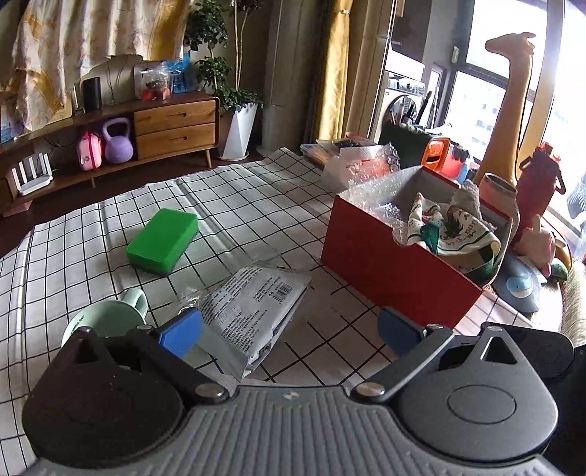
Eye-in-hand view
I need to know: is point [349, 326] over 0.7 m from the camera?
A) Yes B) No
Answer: B) No
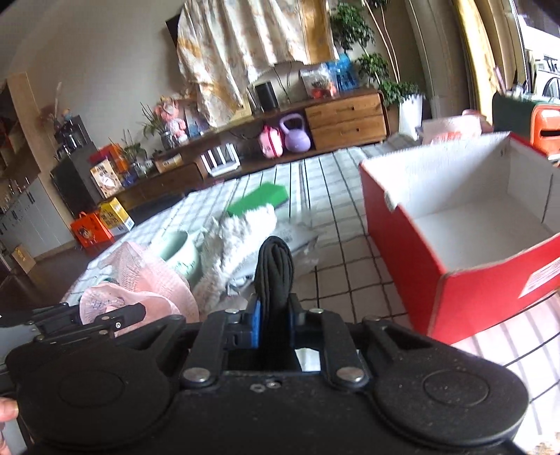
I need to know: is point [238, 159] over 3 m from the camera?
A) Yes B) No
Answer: B) No
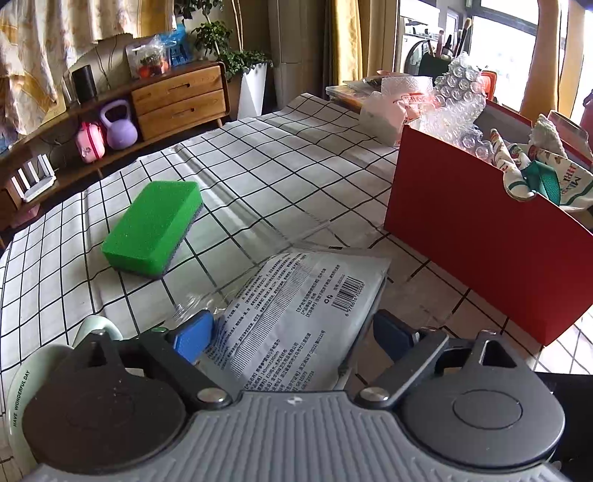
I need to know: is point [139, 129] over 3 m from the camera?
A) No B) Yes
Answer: A) No
